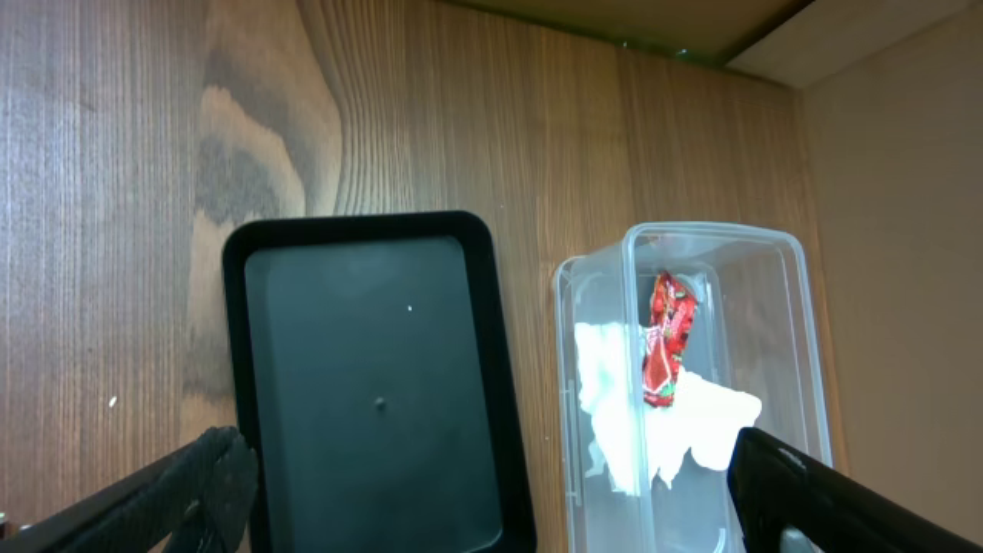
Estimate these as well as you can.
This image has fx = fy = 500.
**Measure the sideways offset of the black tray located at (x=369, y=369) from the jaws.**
9.2 cm left

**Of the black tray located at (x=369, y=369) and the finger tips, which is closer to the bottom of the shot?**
the finger tips

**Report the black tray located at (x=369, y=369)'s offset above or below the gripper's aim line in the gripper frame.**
15.4 cm down

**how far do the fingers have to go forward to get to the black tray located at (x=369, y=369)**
23.3 cm

